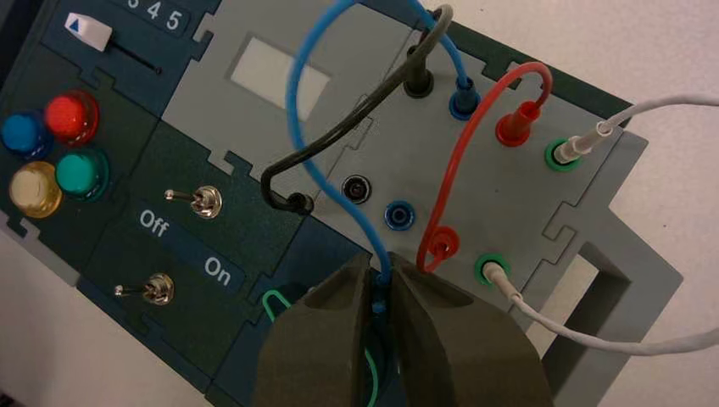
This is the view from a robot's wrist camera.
- Give me the direct distance from the small blue banana plug at [379, 297] to the round blue-ringed socket at [400, 214]. Use metres. Roughly is fine. Number only.
= 0.05
- Which is at less depth: the round blue-ringed socket or the small blue banana plug?
= small blue banana plug
- Would the round blue-ringed socket go between two walls 0.031 meters apart? Return a boolean.
= True
